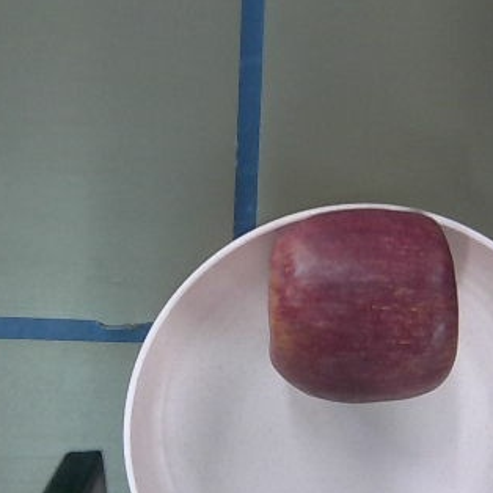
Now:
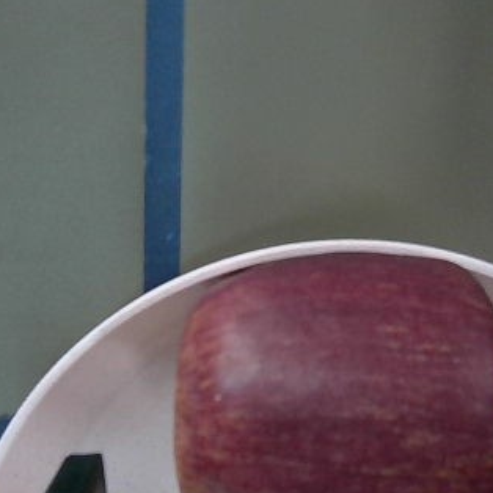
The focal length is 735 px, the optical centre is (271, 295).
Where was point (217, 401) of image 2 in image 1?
[295, 276]
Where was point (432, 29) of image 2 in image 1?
[412, 82]
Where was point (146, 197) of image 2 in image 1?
[237, 184]
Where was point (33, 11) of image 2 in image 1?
[172, 72]
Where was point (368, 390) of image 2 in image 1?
[375, 267]
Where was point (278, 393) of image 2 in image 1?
[328, 270]
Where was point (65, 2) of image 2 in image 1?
[191, 66]
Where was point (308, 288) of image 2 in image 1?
[342, 220]
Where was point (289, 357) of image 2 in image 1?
[334, 252]
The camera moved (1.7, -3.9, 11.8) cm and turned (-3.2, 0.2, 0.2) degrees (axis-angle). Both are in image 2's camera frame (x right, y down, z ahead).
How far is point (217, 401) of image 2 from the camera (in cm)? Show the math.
Match in image 1: (295, 276)
Lens distortion: small
Without the rotation = (295, 276) rotated by (3.2, -0.2, -0.2) degrees = (292, 235)
Disparity in y = 235 − 401 = -166 px
Pixels from centre = 235 − 295 = -60 px
Depth = (focal length × move down − pixels from centre × move ahead) / disparity = (735 × (-3.9) − (-60) × 11.8) / (-166) = (-2866.5 − (-708)) / (-166) = -2158.5 / (-166) = 13.0 cm
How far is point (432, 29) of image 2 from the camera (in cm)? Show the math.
Match in image 1: (412, 82)
Lens distortion: small
Without the rotation = (412, 82) rotated by (3.2, -0.2, -0.2) degrees = (411, 36)
Disparity in x = 411 − 432 = -21 px
Pixels from centre = 411 − 271 = 140 px
Depth = (focal length × move right − pixels from centre × move ahead) / disparity = (735 × 1.7 − 140 × 11.8) / (-21) = (1249.5 − 1652) / (-21) = -402.5 / (-21) = 19.2 cm
